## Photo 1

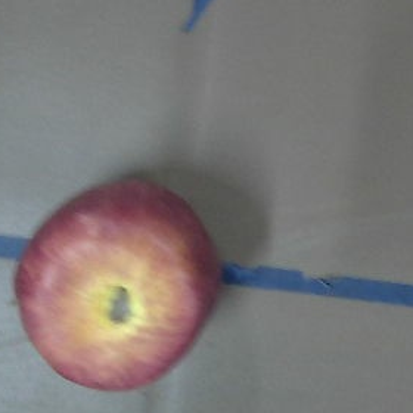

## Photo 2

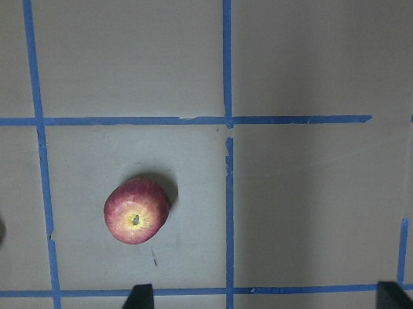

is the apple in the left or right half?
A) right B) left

B

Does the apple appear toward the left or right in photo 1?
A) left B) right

A

